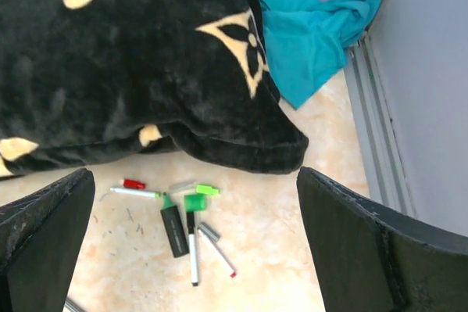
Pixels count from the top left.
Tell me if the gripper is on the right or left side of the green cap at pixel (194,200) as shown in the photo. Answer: right
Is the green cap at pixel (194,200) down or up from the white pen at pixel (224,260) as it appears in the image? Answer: up
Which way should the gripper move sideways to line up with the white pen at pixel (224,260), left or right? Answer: right
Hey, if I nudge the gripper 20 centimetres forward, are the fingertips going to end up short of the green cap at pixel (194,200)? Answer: no
